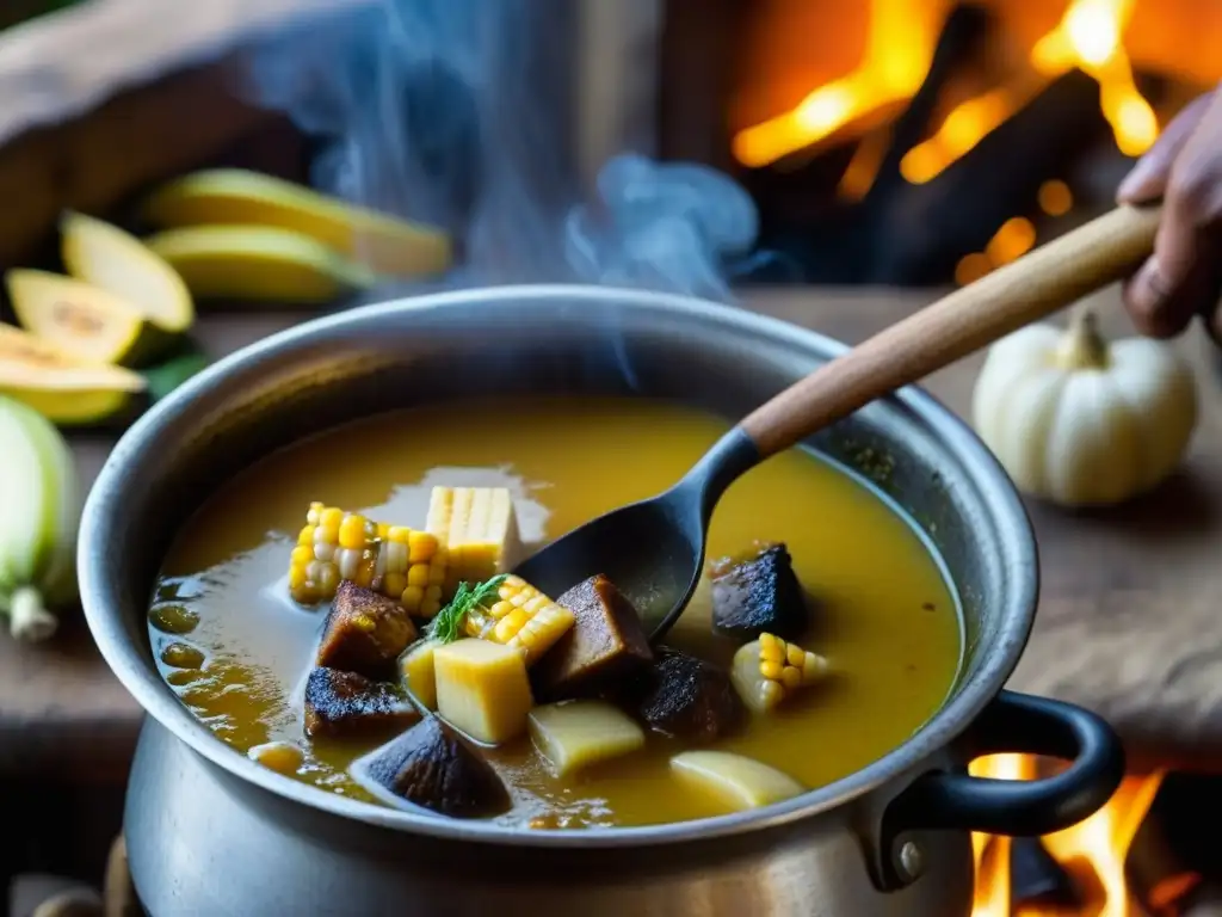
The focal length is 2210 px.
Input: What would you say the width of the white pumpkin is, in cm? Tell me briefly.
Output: Something like 9.0 cm.
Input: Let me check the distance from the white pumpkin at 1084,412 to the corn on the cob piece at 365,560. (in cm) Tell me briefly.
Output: Just about 32.6 cm.
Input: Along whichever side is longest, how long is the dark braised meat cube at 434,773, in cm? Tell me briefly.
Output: Looks like 4.2 cm.
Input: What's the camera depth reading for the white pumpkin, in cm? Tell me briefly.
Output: Somewhere near 88.6 cm.
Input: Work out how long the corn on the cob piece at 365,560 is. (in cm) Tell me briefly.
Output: 4.9 cm, roughly.
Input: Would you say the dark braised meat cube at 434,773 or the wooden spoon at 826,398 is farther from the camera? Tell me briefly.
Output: The wooden spoon is deeper.
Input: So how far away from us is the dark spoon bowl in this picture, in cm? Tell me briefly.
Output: Close to 73.2 cm.
